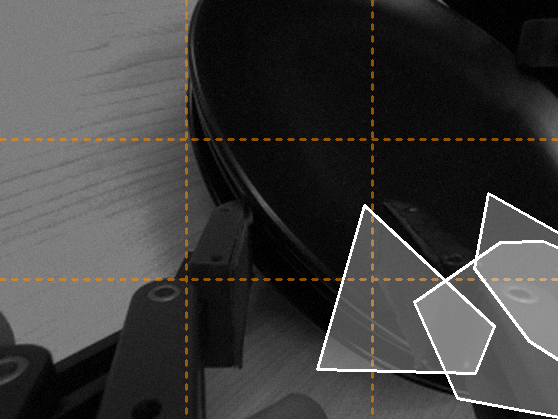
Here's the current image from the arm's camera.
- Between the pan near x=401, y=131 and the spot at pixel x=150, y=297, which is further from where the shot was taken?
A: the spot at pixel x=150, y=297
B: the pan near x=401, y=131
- B
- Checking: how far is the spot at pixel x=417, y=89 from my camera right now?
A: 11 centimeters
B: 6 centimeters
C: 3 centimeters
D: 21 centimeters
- D
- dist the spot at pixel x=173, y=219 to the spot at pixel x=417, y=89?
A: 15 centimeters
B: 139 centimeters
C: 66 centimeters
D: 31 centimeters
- A
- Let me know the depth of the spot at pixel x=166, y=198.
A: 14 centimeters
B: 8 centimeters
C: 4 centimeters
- A
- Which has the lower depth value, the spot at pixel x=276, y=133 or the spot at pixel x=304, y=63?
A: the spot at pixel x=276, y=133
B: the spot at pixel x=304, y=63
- A
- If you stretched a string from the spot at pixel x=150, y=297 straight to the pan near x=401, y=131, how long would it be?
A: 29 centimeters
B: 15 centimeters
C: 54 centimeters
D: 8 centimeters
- B
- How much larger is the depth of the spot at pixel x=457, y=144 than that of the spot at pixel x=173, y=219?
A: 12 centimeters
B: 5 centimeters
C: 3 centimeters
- B
